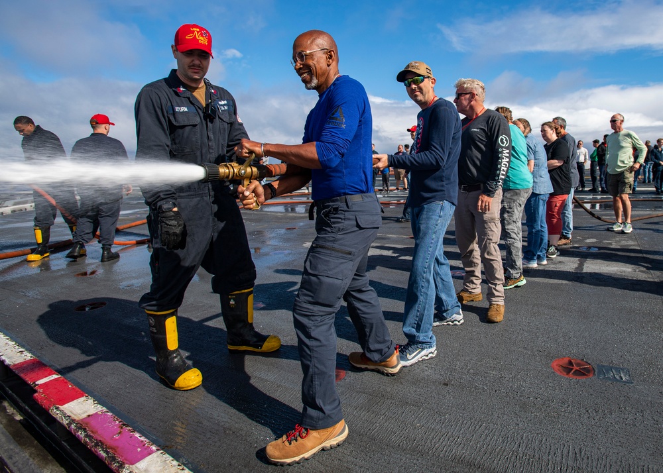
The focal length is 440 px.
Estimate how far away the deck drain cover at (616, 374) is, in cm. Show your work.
Edges: (596, 371), (630, 376)
Actual size ≈ 22.0 cm
Size in pixels = √((630 − 596)² + (376 − 371)²) = 34 px
Depth = focal length × actual size ÷ size in pixels = 440 × 22.0 ÷ 34 = 284.7 cm
